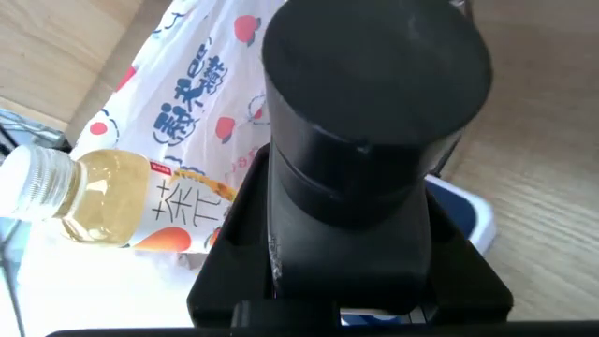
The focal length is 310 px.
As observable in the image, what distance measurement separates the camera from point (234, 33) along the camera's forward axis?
301 millimetres

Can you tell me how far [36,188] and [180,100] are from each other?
157mm

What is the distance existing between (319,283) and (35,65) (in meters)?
0.713

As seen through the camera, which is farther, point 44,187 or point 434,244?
point 44,187

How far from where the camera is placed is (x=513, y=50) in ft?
0.694

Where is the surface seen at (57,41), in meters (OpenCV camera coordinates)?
(-0.440, -0.231, 0.556)

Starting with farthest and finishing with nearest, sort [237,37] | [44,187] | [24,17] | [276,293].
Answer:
[24,17], [237,37], [44,187], [276,293]

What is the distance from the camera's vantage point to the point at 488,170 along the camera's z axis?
0.635 feet

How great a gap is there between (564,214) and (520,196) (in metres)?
0.022

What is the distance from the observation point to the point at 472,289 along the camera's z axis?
72 mm

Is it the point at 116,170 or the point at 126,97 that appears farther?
the point at 126,97

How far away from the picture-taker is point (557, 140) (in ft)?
0.598

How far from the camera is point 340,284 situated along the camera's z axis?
6.9 cm

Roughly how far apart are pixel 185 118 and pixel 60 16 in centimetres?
45.1

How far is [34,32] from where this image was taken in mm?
531

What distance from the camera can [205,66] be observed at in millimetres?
295

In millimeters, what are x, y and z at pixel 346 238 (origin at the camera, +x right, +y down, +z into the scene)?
(11, 16, 70)

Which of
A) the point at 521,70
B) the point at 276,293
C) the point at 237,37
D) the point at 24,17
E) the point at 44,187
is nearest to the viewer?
the point at 276,293

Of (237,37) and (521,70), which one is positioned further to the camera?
(237,37)

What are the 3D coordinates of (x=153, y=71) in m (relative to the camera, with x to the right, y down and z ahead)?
(-0.122, -0.082, 0.260)

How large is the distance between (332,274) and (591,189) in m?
0.185

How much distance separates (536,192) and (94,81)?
2.353 ft

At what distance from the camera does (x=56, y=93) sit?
22.77 inches
